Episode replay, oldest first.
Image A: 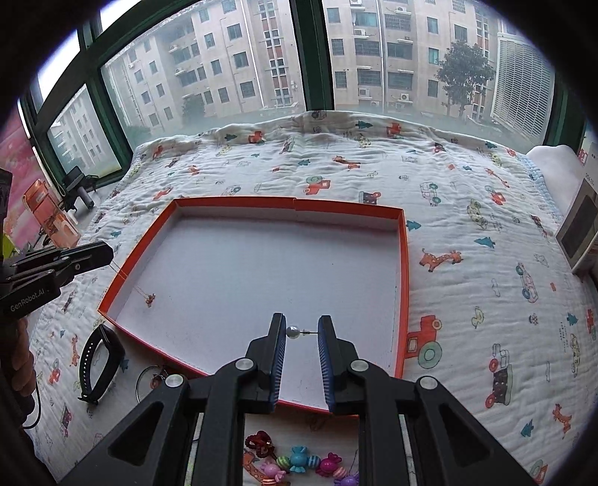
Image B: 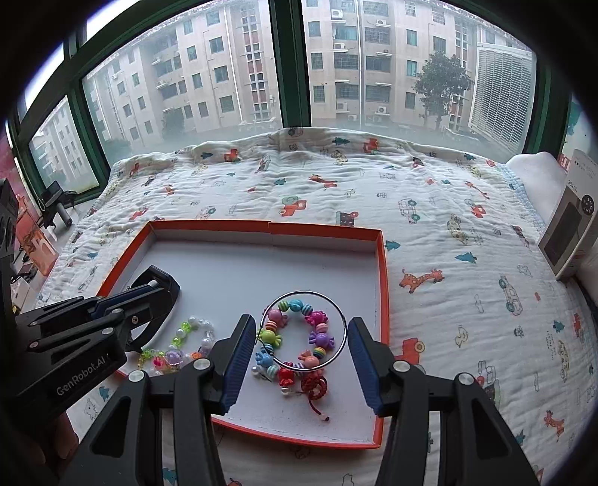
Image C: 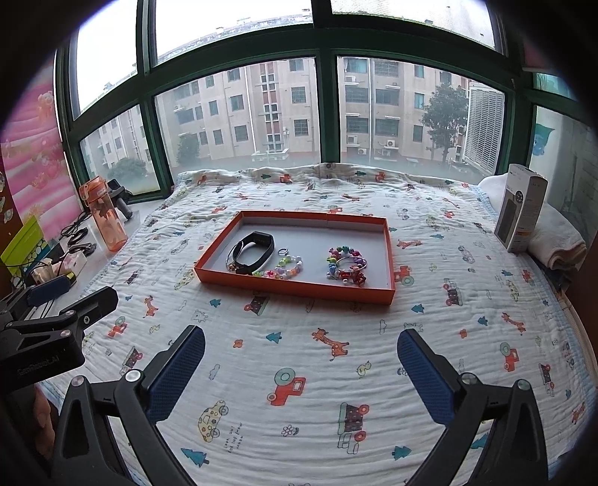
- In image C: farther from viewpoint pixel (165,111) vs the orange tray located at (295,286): Pixel (165,111).
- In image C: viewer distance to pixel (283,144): 637 mm.
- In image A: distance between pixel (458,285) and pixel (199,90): 605 mm.
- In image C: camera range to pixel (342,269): 333 mm.
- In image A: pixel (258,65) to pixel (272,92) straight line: 71 mm.
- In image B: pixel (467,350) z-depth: 150 mm.
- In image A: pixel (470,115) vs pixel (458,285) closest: Pixel (458,285).
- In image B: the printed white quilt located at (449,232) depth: 246 mm.
